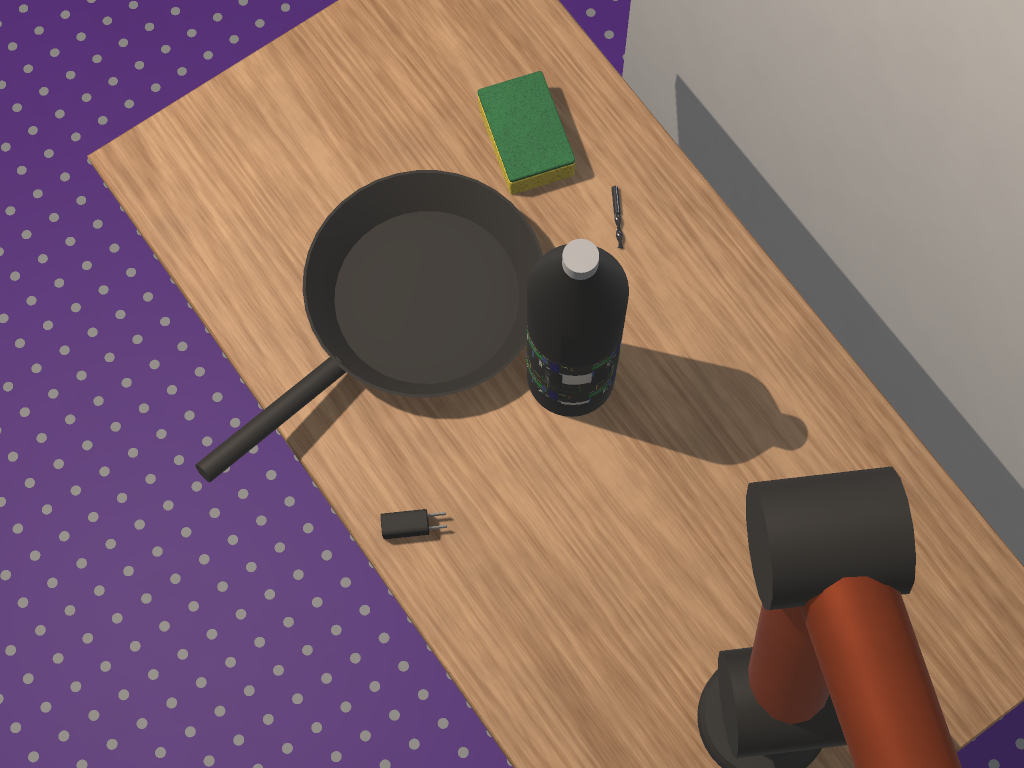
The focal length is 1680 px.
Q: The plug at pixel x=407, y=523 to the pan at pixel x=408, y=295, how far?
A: 0.8 ft
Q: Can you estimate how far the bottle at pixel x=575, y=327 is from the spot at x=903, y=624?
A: 1.4 ft
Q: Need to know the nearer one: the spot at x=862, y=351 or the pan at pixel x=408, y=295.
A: the pan at pixel x=408, y=295
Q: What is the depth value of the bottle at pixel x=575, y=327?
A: 4.7 ft
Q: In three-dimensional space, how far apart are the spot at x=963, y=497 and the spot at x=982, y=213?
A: 1.1 ft
